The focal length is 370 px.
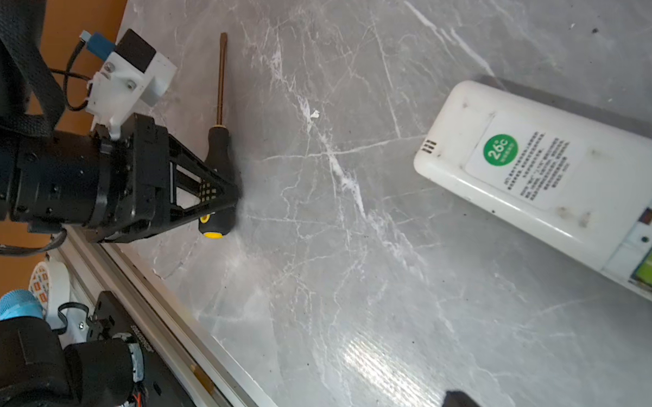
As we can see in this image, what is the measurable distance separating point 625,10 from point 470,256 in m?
0.129

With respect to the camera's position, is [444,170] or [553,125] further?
[444,170]

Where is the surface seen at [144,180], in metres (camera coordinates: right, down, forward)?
(-0.113, -0.013, 0.213)

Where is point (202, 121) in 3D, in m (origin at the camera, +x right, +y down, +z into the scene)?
(-0.127, -0.078, 0.358)

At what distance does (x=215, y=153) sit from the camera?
307 millimetres

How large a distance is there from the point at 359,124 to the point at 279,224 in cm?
9.3

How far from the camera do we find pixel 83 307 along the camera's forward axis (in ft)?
1.391

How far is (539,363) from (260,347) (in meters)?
0.180

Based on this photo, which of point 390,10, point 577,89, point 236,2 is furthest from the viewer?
point 236,2

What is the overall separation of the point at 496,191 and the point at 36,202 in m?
0.248

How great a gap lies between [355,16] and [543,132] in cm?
15.3

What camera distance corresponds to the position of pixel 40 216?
194 mm

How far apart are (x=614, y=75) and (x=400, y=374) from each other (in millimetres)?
178

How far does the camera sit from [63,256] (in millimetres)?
505

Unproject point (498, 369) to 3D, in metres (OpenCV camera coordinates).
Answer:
(0.085, 0.079, 0.199)

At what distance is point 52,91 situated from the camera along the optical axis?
17.8 centimetres

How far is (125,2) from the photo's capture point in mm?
511

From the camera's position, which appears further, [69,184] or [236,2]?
[236,2]

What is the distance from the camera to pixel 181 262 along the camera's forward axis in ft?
1.142

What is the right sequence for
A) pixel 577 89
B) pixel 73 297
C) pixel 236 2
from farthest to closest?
pixel 73 297 → pixel 236 2 → pixel 577 89

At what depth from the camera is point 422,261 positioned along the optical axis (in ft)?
0.740

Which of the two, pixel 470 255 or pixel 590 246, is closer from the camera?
pixel 590 246

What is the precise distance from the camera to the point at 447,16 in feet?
0.777
